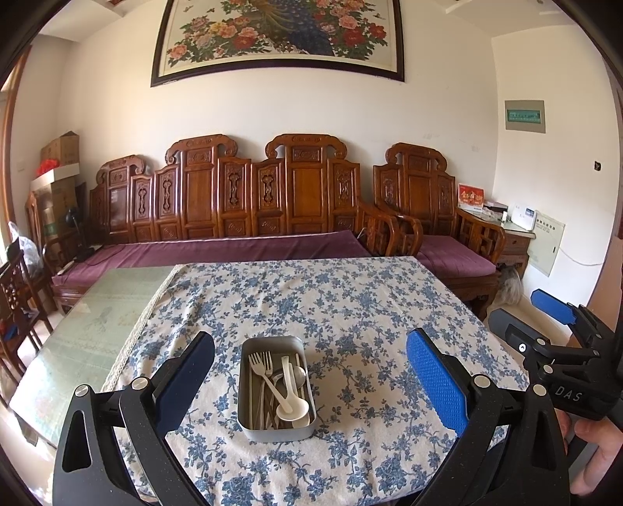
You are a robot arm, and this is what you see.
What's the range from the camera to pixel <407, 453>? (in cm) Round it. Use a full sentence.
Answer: The range from the camera to pixel <407, 453> is 28cm.
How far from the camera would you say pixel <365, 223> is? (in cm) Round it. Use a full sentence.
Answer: Pixel <365, 223> lies at roughly 139cm from the camera.
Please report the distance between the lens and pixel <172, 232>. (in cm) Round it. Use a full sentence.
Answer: The range from the camera to pixel <172, 232> is 142cm.
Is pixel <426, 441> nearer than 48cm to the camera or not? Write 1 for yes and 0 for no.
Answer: 1
